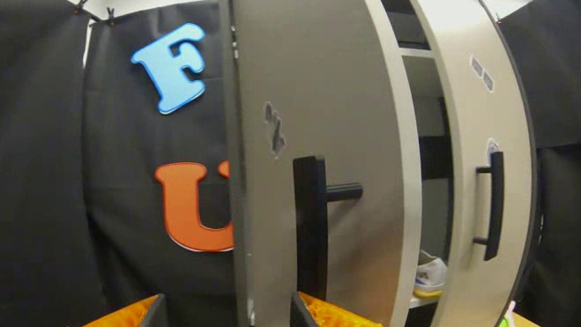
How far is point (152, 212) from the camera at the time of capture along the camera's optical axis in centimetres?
81.5

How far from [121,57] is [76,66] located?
17.7 centimetres

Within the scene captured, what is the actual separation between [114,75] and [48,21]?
1.163 ft

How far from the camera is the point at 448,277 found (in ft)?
0.874

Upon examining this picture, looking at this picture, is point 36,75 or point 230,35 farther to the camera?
point 36,75

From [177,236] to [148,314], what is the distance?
812 mm

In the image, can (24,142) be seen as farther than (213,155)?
No

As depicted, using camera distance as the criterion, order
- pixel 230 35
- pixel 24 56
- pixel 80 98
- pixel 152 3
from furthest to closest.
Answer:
pixel 152 3, pixel 80 98, pixel 24 56, pixel 230 35

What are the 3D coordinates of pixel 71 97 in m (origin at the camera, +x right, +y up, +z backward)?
(-0.688, 0.258, -0.682)

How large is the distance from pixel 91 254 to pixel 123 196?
25.1 cm

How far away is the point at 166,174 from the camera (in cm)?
83.2

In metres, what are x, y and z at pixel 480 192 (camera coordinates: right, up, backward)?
(0.215, -0.033, -0.262)

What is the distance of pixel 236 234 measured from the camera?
0.355m

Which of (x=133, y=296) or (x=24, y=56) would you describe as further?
(x=133, y=296)

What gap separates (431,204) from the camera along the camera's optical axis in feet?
2.123

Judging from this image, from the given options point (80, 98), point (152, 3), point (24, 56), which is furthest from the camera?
point (152, 3)

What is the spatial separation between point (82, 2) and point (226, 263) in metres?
1.233

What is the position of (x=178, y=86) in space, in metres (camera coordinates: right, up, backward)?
(-0.365, 0.298, -0.858)

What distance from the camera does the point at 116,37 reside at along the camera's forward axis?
2.684ft

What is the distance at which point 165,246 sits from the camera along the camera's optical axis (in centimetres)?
81.6

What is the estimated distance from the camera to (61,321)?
1.587 ft

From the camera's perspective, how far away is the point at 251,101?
326 mm

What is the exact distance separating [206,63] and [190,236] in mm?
664
